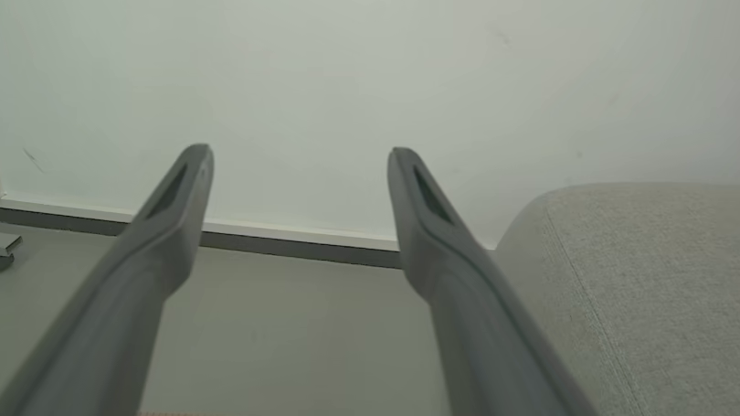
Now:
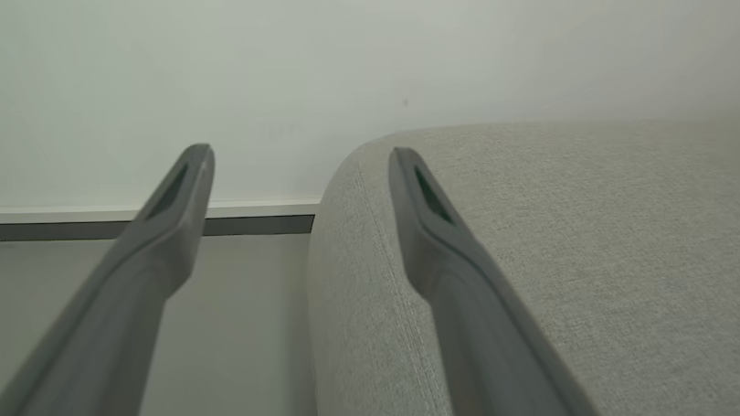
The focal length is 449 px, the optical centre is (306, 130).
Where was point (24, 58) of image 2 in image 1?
[234, 95]
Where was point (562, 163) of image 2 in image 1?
out of view
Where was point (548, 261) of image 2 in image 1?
out of view
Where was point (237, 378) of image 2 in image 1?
[397, 402]
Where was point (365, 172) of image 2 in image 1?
[556, 219]
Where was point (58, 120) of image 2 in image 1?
[252, 147]
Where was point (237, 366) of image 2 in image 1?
[396, 391]
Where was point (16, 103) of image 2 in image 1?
[222, 131]
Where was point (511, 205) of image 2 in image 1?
[721, 264]
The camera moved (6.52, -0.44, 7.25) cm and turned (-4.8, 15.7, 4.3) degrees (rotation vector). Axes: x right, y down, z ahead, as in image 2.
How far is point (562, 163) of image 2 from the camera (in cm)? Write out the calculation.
Same point in image 1: out of view, so can't triangulate
Depth by eye ≈ 35.6 cm
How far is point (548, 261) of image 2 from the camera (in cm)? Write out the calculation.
Same point in image 1: out of view, so can't triangulate
Depth by eye ≈ 27.2 cm
